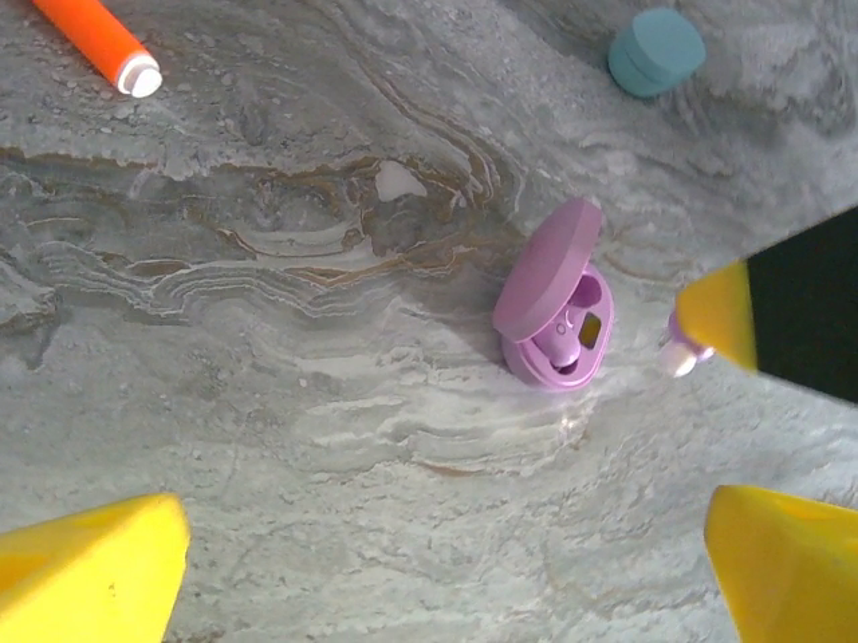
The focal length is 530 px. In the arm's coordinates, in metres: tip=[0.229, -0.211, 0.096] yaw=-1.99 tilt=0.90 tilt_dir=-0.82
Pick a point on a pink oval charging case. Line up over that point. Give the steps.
Pink oval charging case: at (553, 275)
Where the gripper would land: (326, 520)
Error right in the picture ≈ 0.053 m
Error up in the picture ≈ 0.073 m
Picture right, in the arm's axes = (cos(yaw), sin(yaw)) = (cos(-1.99), sin(-1.99)) = (-0.407, -0.913)
Picture up, in the arm's axes = (-sin(yaw), cos(yaw)) = (0.913, -0.407)
Move = error right × picture right + error up × picture up = 0.053 × (-0.407, -0.913) + 0.073 × (0.913, -0.407) = (0.045, -0.078) m
Target = tip + move = (0.229, -0.211) + (0.045, -0.078) = (0.274, -0.289) m
Length of the move = √(0.045² + (-0.078)²) = 0.090 m
Lined up before the move (within 0.02 m)? 0.090 ≥ 0.02, so no
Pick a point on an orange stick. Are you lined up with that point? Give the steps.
Orange stick: at (114, 52)
Where the gripper would land: (326, 520)
Error right in the picture ≈ -0.083 m
Error up in the picture ≈ 0.137 m
Picture right, in the arm's axes = (cos(yaw), sin(yaw)) = (cos(-1.99), sin(-1.99)) = (-0.407, -0.913)
Picture up, in the arm's axes = (-sin(yaw), cos(yaw)) = (0.913, -0.407)
Move = error right × picture right + error up × picture up = -0.083 × (-0.407, -0.913) + 0.137 × (0.913, -0.407) = (0.159, 0.020) m
Target = tip + move = (0.229, -0.211) + (0.159, 0.020) = (0.388, -0.191) m
Length of the move = √(0.159² + 0.020²) = 0.160 m
Lined up (within 0.02 m)? 0.160 ≥ 0.02, so no
